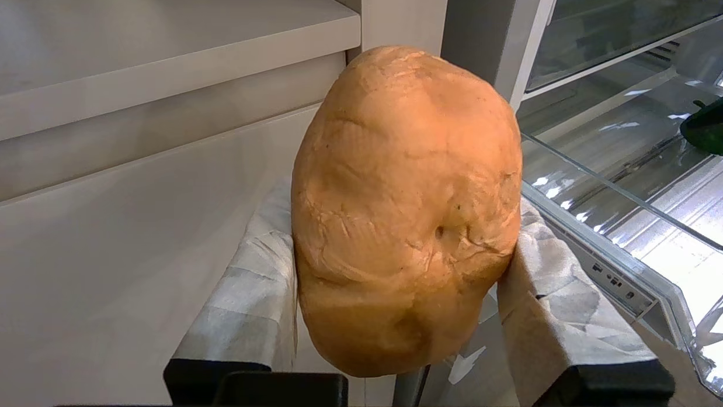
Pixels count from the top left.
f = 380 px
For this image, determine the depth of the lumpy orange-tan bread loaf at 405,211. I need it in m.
0.10m

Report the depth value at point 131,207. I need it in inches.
9in

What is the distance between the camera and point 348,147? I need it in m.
0.10m

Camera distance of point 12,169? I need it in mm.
185mm

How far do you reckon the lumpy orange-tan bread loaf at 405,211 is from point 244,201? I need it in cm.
18cm

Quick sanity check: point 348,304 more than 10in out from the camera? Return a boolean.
false

